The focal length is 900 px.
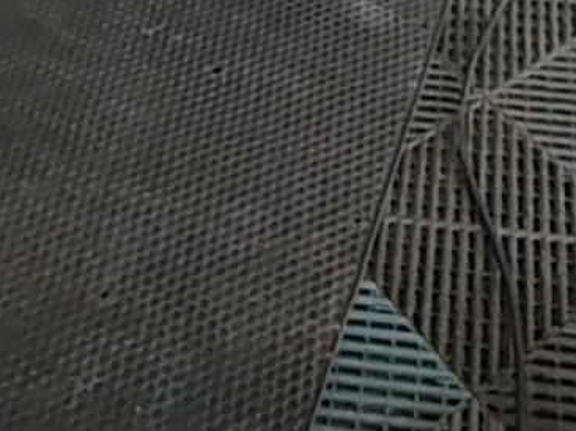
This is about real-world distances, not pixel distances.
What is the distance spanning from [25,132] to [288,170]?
0.759 ft

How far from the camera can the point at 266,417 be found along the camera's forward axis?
651 mm

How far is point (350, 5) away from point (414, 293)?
0.967 feet

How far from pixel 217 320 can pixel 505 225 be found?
24.4 cm

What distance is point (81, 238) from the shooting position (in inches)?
28.82

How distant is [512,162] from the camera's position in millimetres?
771

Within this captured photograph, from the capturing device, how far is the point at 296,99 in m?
0.79

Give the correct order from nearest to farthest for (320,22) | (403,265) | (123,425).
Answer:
(123,425) → (403,265) → (320,22)

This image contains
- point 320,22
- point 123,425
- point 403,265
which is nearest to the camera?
point 123,425

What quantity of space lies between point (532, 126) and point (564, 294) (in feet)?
0.54

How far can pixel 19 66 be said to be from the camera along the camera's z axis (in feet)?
2.71

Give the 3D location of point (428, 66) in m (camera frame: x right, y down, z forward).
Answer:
(0.129, -0.136, 0.814)

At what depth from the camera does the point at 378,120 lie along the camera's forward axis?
30.84 inches

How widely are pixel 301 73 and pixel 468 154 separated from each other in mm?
166

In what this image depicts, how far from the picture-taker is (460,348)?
2.244 ft

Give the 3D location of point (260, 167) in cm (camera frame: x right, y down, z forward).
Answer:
(-2.3, -4.1, 76.1)

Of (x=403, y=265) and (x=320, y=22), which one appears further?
(x=320, y=22)

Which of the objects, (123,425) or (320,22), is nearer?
(123,425)

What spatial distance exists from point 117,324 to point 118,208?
10.0 cm

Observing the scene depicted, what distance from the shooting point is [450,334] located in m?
0.69

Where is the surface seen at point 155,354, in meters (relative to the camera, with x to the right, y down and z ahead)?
(-0.097, 0.101, 0.682)

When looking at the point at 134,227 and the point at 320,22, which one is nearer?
the point at 134,227

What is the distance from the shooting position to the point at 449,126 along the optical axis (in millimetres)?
786
